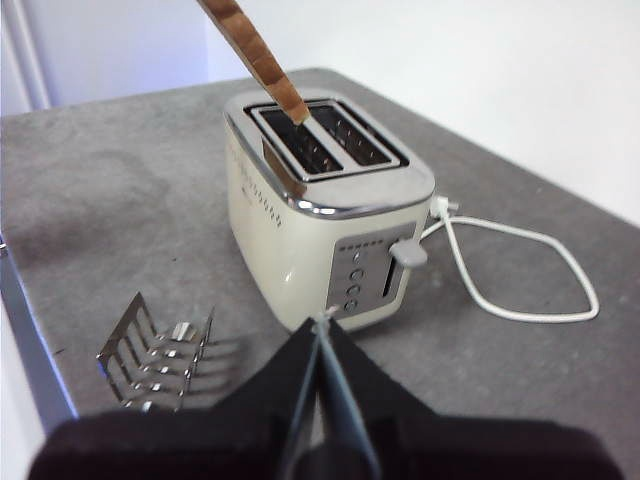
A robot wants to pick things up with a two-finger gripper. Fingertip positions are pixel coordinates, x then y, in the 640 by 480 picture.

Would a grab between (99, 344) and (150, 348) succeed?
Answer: Yes

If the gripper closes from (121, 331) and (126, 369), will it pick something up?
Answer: No

